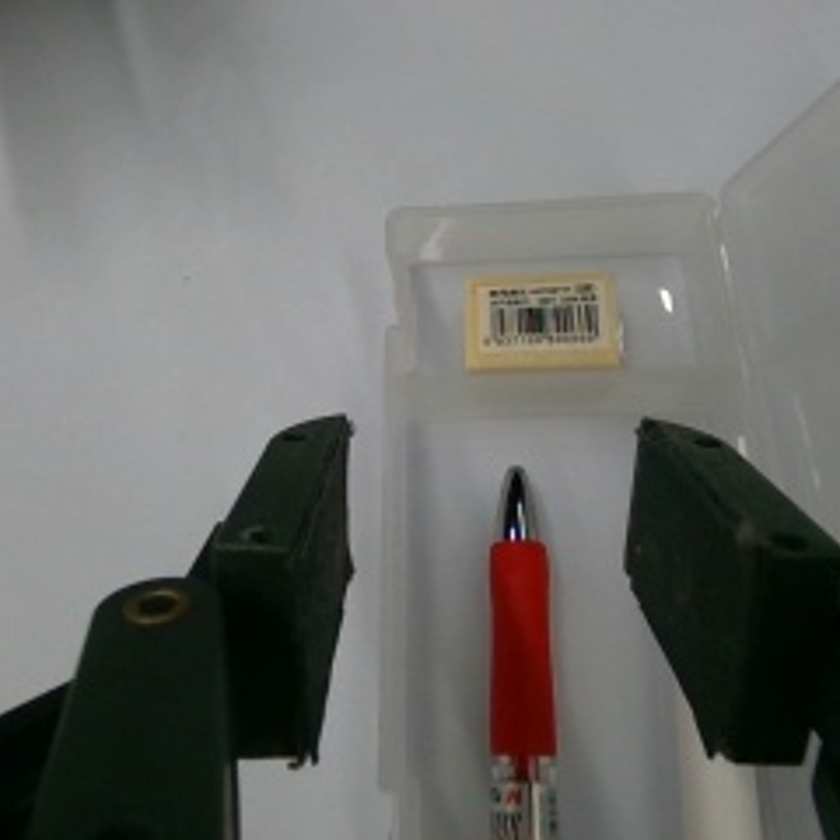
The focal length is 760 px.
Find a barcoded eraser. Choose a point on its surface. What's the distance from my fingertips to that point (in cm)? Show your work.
Where the fingertips would meet: pixel (475, 464), depth: about 11.2 cm
Barcoded eraser: pixel (544, 320), depth: about 16.1 cm
Ahead = object depth - fingertip depth = 16.1 - 11.2 = 4.9 cm
Right of the fingertips: about 1.8 cm
Down from the fingertips: about -2.8 cm
Distance = sqrt(ahead^2 + right^2 + down^2) = sqrt(4.9^2 + 1.8^2 + (-2.8)^2) = 5.9 cm
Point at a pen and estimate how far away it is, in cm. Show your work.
Pixel: (523, 687)
Edge pixels: (491, 652), (547, 652)
Size in the image = 547 - 491 = 56 px
Physical size: about 1.0 cm
Depth = focal length * physical size / size in the image = 760 * 1.0 / 56 = 13.6 cm
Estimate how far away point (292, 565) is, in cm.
7.3
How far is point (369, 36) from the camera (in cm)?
22.1
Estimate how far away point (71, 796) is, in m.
0.05
